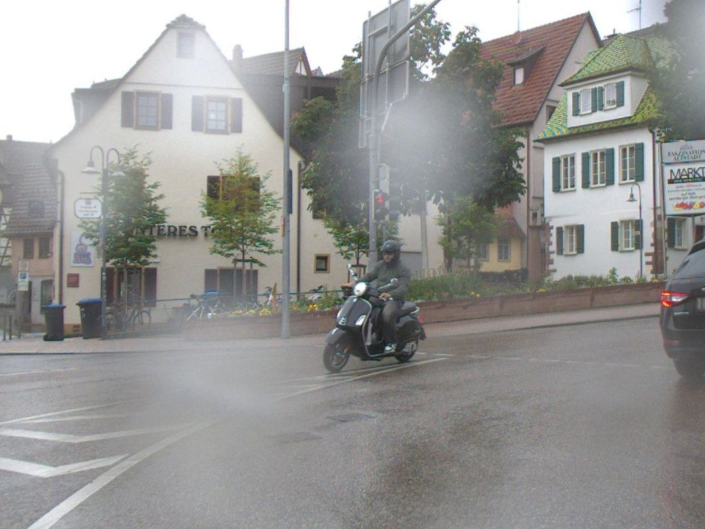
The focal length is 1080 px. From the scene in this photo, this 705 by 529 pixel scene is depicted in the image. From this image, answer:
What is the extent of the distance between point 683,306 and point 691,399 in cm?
86

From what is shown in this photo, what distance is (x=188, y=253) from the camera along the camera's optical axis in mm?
39950

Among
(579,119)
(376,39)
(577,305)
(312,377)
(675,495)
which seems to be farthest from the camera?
(579,119)

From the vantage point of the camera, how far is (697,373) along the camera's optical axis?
35.3 feet

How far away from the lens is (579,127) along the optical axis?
5184cm

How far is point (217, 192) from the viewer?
40.3 metres

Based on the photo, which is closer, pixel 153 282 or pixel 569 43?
pixel 153 282

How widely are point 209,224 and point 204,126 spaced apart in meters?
3.48

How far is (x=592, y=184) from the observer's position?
51.1 metres

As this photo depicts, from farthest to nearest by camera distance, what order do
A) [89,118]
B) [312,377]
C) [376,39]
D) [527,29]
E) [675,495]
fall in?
[527,29], [89,118], [376,39], [312,377], [675,495]

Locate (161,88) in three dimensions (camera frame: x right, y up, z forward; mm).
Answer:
(-7039, 6180, 40038)

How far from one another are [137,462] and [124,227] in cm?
2951

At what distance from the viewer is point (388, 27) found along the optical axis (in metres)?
21.5

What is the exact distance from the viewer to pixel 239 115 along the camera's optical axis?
133 feet

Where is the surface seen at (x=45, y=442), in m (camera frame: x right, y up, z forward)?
(-2.41, -1.33, 8.64)

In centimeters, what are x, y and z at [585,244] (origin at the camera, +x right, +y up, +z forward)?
(1118, 89, 5126)

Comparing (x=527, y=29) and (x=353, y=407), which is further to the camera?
(x=527, y=29)

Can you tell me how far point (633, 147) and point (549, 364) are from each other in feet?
125

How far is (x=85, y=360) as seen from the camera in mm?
17512

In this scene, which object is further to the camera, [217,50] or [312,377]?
[217,50]

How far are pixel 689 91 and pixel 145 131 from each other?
19.5 m

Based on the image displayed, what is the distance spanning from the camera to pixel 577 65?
63638 millimetres

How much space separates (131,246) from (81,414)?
26852mm
